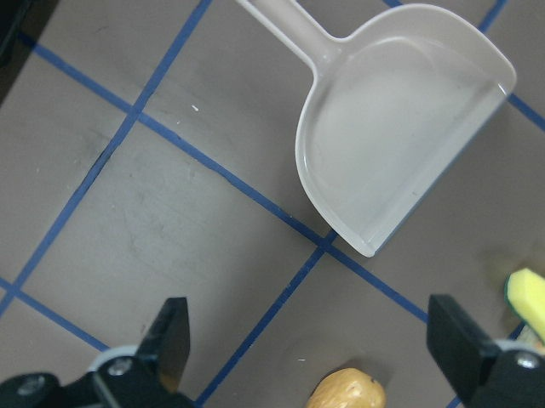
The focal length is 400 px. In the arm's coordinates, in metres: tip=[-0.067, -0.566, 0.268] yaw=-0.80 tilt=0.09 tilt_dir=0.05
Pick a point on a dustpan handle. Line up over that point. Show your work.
Dustpan handle: at (284, 17)
Going straight down, the gripper lands at: (280, 205)
Gap right in the picture ≈ 0.004 m
Gap up in the picture ≈ 0.170 m
Picture right, in the arm's axes = (cos(yaw), sin(yaw)) = (cos(-0.80), sin(-0.80)) = (0.697, -0.717)
Picture up, in the arm's axes = (-sin(yaw), cos(yaw)) = (0.717, 0.697)
Move = gap right × picture right + gap up × picture up = 0.004 × (0.697, -0.717) + 0.170 × (0.717, 0.697) = (0.125, 0.116) m
Target = tip + move = (-0.067, -0.566) + (0.125, 0.116) = (0.058, -0.450) m
Length of the move = √(0.125² + 0.116²) = 0.171 m
Already lined up (within 0.02 m)? 0.171 ≥ 0.02, so no
